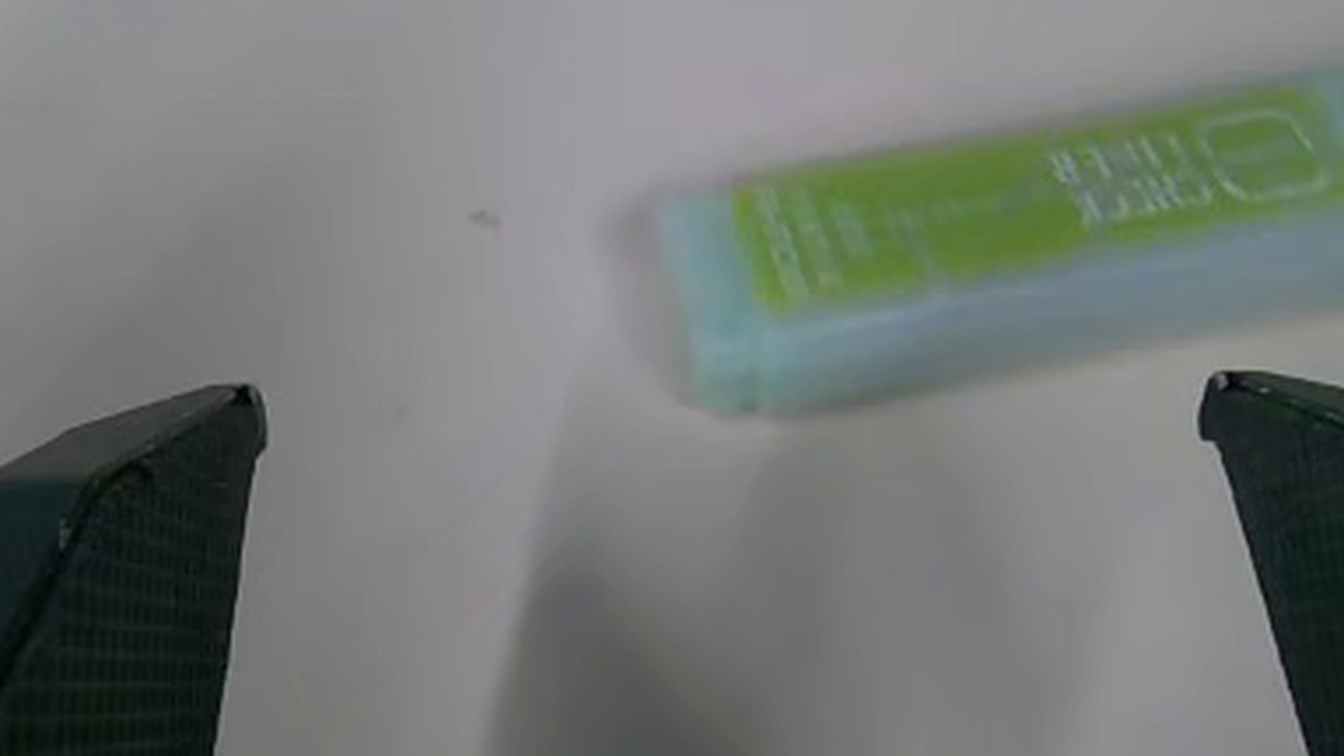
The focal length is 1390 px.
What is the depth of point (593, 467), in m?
0.144
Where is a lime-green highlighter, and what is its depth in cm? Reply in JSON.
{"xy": [866, 278], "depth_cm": 14.0}
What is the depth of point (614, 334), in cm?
15.2
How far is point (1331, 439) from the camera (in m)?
0.086
